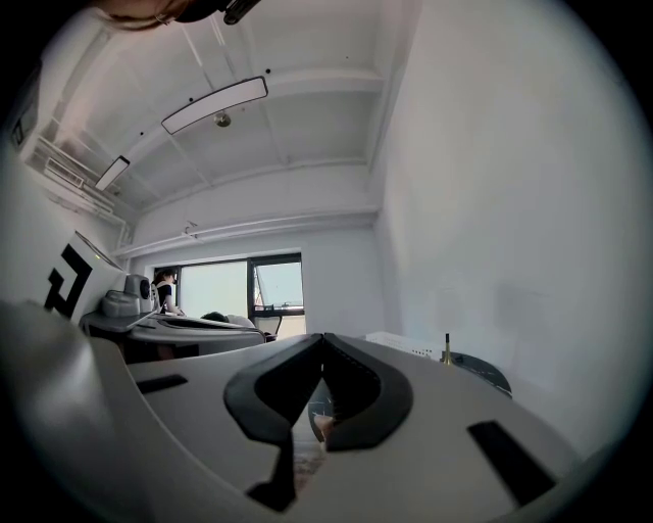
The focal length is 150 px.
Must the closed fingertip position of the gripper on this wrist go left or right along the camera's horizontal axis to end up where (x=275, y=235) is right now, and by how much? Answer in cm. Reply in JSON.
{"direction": "left", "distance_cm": 72.0}

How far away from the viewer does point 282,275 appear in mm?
2287

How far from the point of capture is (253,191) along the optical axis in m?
2.159

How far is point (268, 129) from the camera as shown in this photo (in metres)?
1.676

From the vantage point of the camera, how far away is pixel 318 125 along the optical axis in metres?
1.717

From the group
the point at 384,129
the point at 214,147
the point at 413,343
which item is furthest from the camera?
the point at 214,147

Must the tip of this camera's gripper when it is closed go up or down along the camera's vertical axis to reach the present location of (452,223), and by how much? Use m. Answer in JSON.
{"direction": "up", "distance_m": 0.241}

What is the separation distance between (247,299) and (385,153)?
2608mm

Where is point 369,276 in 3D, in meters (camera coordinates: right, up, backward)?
(0.549, -0.225, -1.957)

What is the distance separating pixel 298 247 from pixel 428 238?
5.128 feet

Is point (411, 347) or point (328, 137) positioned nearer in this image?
point (411, 347)

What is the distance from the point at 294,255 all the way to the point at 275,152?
64.55 inches

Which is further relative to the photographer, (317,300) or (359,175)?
(359,175)

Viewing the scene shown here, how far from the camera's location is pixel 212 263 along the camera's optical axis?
2.335 m

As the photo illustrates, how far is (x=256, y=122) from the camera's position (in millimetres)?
1544

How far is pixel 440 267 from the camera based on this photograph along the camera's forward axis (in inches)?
31.95

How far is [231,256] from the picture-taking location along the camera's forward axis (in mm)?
2160

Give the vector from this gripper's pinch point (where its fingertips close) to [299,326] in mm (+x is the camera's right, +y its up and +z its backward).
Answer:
(-382, -879, -1912)

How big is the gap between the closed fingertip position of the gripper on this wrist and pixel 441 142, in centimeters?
104.5

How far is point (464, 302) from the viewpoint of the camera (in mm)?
615

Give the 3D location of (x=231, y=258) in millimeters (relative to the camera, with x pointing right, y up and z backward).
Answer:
(-1563, 0, -2268)

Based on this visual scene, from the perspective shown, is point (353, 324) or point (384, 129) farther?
point (353, 324)

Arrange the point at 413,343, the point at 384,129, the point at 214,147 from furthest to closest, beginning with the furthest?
the point at 214,147 → the point at 384,129 → the point at 413,343

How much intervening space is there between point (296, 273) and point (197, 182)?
2.566m

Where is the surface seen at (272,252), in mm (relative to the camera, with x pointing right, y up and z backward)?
(-794, 89, -2171)

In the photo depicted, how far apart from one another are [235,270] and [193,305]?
115.1 cm

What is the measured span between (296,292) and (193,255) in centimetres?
188.1
